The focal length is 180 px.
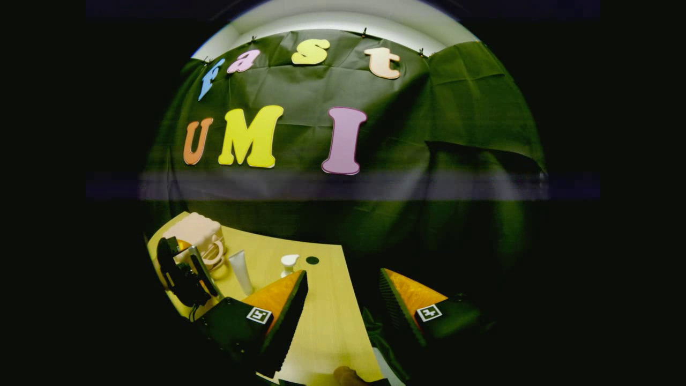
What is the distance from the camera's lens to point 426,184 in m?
0.858

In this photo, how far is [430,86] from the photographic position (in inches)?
26.95

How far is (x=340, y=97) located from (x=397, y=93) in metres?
0.297

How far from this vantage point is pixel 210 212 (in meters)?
0.748

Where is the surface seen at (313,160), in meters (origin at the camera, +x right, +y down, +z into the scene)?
(-0.116, -0.238, 0.728)

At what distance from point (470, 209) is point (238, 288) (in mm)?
1046

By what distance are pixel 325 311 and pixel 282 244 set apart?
44.2 cm

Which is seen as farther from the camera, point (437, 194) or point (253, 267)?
point (437, 194)

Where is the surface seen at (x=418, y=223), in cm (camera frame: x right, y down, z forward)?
(43.3, 9.2, 91.8)

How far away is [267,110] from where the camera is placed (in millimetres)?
635

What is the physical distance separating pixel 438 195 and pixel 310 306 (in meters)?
0.826

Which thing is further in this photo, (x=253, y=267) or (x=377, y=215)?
(x=377, y=215)

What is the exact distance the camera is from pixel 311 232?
842mm

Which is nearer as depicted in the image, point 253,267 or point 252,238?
point 253,267

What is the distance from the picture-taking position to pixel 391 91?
0.663 meters

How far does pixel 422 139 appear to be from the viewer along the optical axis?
0.788m

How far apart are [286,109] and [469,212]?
1.027 m

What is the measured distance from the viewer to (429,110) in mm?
733

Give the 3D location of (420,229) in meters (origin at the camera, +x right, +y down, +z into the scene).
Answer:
(0.446, 0.126, 0.912)

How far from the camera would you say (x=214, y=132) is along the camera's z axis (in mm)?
656

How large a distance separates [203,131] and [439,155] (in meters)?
1.277
